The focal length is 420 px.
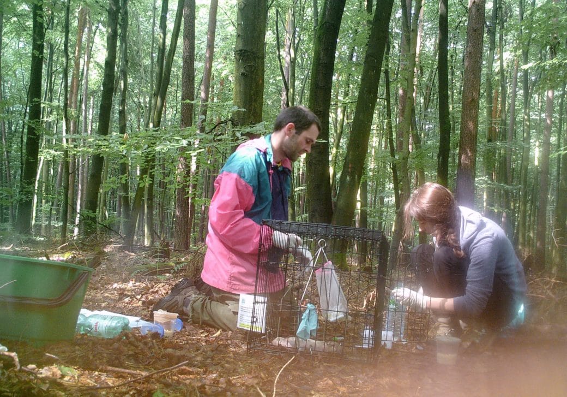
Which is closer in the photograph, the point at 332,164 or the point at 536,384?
the point at 536,384

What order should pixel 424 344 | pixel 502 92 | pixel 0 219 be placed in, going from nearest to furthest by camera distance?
1. pixel 424 344
2. pixel 502 92
3. pixel 0 219

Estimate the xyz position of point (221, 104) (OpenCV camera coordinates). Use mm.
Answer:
(-781, -1174, 5273)

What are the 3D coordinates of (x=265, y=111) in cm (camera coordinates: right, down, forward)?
(-51, -250, 1208)

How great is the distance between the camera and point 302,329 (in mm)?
2938

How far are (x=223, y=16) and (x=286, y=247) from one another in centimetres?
1997

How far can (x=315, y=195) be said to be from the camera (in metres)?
6.42

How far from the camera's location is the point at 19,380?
1.58 m

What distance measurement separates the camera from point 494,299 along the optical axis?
3.11 meters

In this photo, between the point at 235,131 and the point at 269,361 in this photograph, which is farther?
the point at 235,131

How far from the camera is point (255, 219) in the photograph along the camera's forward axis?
324cm

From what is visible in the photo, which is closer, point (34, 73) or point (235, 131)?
point (235, 131)

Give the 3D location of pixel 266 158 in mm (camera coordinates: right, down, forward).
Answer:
(-133, -313, 3271)

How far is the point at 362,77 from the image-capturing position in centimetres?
661

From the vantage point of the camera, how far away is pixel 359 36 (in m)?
9.45

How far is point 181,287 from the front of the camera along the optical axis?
3.76 m

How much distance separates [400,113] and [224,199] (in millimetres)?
9473

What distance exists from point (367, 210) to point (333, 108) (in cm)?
458

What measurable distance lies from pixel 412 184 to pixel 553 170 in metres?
15.5

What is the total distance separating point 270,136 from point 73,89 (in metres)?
15.6

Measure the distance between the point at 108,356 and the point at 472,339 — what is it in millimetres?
2583

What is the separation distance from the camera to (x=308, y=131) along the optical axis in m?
3.24

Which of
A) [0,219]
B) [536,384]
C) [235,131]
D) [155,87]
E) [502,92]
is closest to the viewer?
[536,384]
